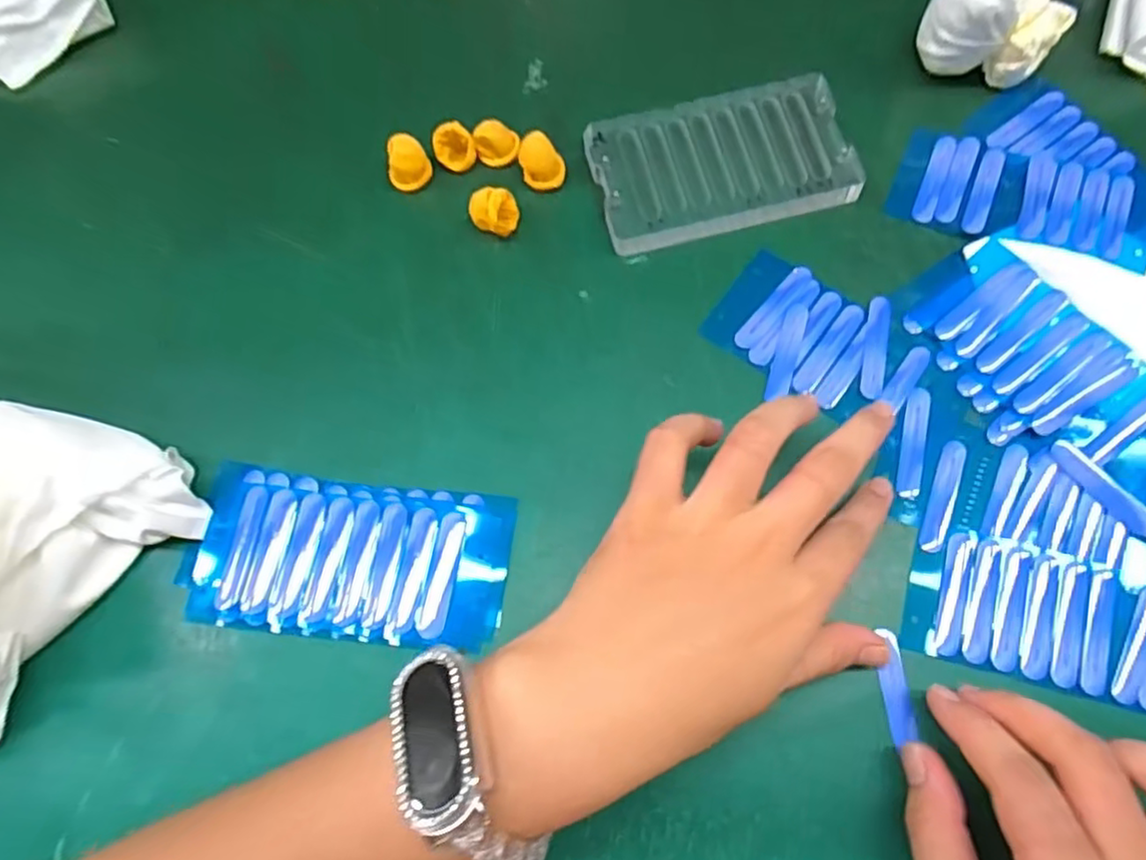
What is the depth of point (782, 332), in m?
0.299
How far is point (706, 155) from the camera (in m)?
0.315
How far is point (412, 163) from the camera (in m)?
0.310
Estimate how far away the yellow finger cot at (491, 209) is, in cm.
30.9
